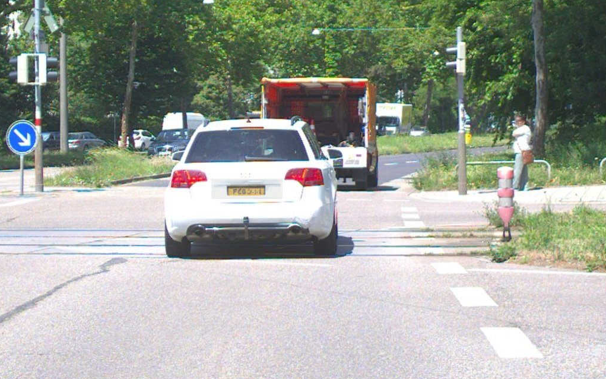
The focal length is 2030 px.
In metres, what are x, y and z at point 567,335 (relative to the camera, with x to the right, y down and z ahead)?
(1.69, 0.93, 13.05)

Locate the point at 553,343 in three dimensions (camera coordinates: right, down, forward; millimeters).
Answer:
(1561, 949, 12720)

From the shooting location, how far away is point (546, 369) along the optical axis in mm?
11468

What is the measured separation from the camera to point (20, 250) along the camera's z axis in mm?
22485

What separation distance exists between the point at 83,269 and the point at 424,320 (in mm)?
6021

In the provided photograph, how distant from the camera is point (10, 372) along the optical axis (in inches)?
455

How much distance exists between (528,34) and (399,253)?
132 ft

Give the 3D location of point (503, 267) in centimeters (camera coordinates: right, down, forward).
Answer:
(185, 72, 1886)

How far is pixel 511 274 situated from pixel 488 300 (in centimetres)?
251

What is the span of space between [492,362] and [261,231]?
7868 mm

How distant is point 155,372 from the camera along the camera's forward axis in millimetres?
11615

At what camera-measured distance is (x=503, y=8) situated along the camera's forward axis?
60064 mm

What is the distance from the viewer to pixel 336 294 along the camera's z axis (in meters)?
16.2

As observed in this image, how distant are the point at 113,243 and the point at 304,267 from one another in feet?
17.0

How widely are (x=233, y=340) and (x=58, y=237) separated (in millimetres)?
12448

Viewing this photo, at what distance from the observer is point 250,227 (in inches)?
770

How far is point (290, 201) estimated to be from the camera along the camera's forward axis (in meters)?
19.6

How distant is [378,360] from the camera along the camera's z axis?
1186 centimetres
